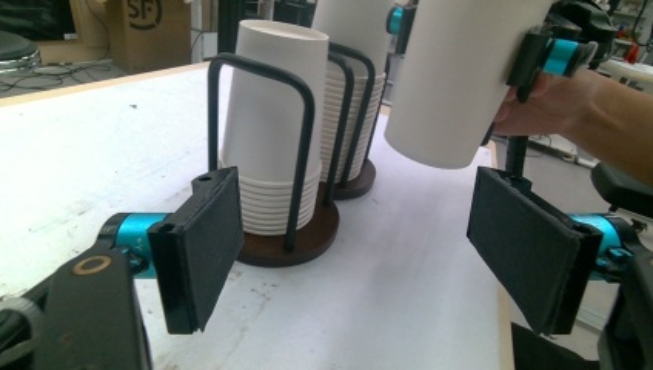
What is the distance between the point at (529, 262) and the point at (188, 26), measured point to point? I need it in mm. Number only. 2859
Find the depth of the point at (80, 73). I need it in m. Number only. 2.197
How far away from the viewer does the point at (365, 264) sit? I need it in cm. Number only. 24.9
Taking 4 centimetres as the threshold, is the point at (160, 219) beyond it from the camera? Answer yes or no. yes
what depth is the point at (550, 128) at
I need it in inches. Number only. 10.9
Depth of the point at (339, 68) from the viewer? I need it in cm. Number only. 25.3
